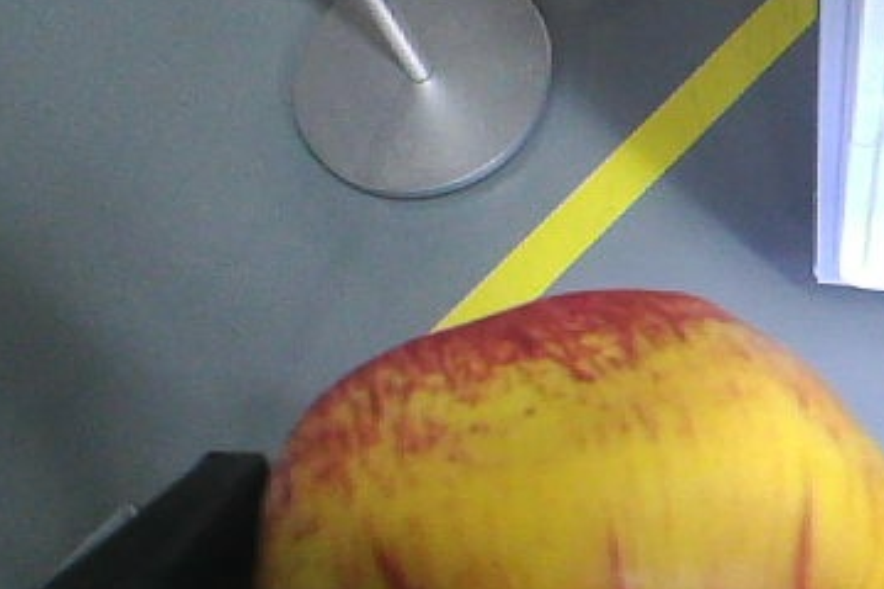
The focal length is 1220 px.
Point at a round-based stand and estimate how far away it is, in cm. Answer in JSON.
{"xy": [395, 134], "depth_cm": 124.2}
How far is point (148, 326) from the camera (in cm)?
122.4
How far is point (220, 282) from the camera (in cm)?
123.4
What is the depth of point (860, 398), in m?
1.097
